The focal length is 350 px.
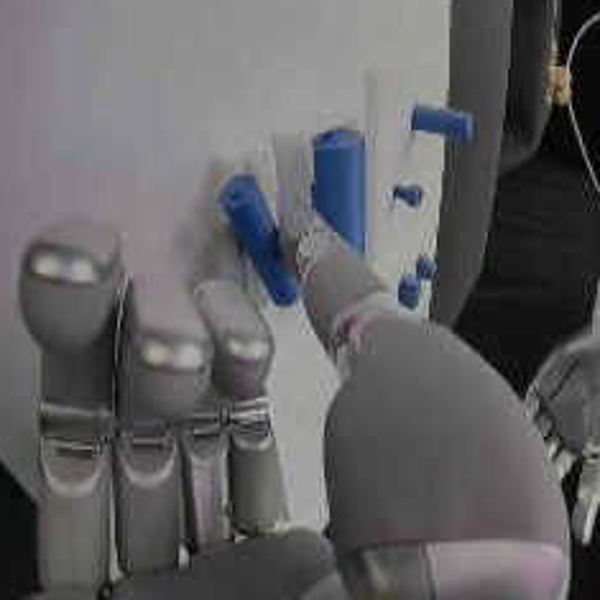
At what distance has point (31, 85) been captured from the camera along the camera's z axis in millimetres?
69

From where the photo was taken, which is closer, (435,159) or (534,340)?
(435,159)

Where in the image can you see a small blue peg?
(254, 236)

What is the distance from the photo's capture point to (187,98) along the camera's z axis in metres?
0.107

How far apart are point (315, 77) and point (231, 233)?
73 mm

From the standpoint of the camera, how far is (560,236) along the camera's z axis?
1.621 m

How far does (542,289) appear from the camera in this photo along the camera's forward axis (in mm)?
1329

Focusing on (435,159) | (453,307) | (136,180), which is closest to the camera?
(136,180)

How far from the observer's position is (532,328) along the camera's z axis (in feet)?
3.879

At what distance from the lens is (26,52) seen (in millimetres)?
66

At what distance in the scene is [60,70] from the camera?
74mm

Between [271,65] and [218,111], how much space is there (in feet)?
0.102

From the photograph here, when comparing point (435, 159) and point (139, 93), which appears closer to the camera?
point (139, 93)

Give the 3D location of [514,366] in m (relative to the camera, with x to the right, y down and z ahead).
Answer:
(0.759, 0.176, 1.068)

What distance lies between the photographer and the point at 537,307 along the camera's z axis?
1.255 meters

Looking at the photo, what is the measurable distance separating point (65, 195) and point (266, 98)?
0.084 m

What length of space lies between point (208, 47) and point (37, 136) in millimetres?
63

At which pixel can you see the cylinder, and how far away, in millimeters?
(340, 180), 142 millimeters

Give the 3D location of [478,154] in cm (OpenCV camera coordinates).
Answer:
(26.5, -17.6, 45.9)
